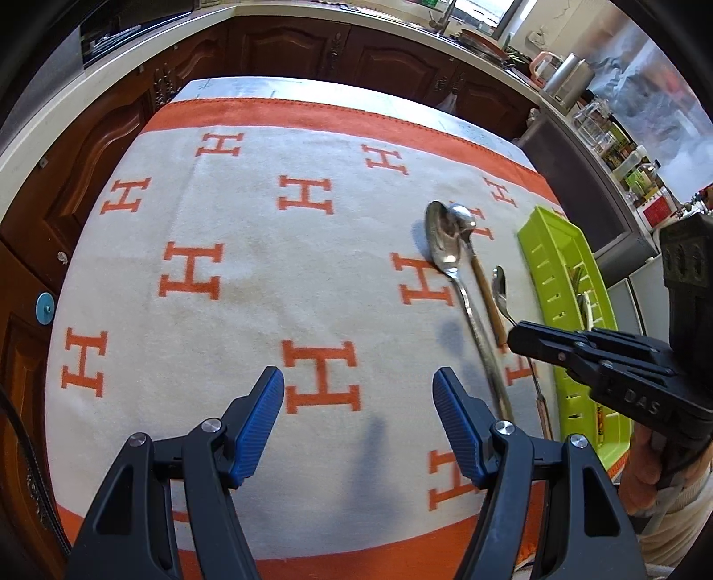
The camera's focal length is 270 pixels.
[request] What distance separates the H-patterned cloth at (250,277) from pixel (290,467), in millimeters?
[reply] 124
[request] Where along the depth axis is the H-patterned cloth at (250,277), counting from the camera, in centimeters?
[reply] 17.5
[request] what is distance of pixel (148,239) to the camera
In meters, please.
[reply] 0.162
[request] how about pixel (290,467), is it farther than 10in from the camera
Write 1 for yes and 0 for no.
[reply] 0
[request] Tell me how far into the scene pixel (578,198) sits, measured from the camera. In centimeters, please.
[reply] 58.7
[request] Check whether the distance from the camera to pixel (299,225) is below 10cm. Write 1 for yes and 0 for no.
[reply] 0
